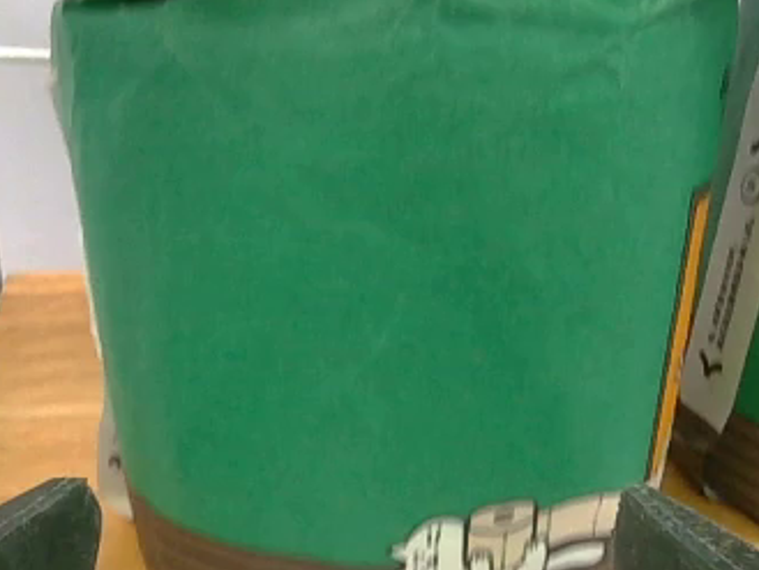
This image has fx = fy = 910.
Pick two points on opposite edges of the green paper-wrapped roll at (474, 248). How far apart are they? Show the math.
Real size ≈ 9.7 cm
Edges: (97, 313), (693, 211)
Apparent size = √((693 - 97)² + (313 - 211)²) = 605 px
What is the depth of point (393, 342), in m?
0.136
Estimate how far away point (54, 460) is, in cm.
21.9
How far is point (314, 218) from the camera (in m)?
0.126
